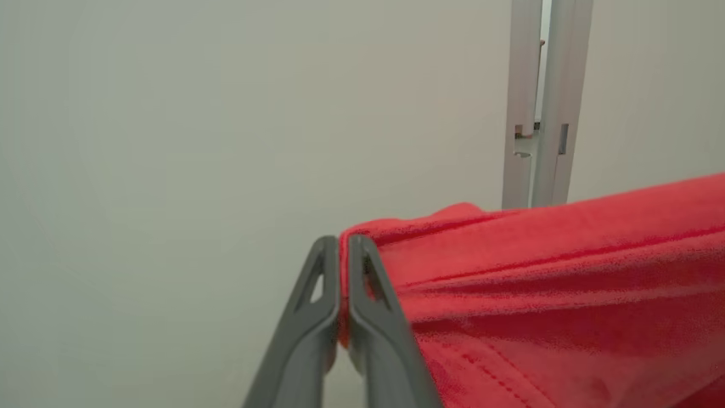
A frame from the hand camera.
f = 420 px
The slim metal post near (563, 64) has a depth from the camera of 447mm.
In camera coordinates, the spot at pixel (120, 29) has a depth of 451mm.
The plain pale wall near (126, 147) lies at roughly 499mm from the camera.
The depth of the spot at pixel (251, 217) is 526mm.
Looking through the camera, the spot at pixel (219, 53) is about 457mm away.
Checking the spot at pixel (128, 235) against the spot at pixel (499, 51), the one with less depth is the spot at pixel (499, 51).
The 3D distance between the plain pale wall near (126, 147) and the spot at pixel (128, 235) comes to 124mm.
